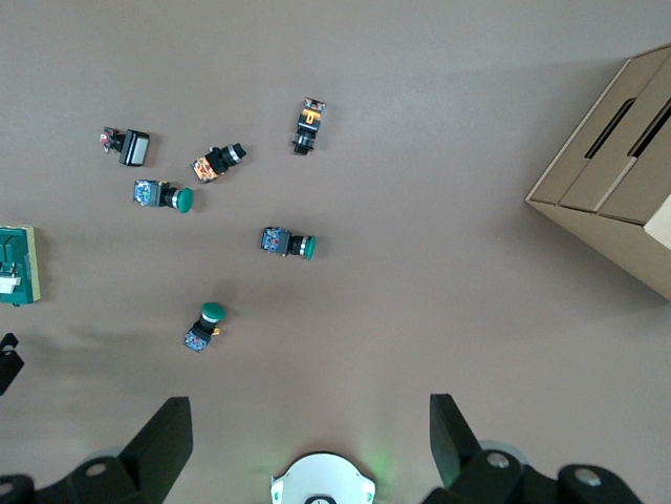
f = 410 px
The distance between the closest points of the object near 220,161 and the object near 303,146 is 3 inches.
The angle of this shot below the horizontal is 77°.
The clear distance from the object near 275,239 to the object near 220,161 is 4 inches.
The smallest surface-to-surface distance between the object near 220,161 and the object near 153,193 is 2 inches.
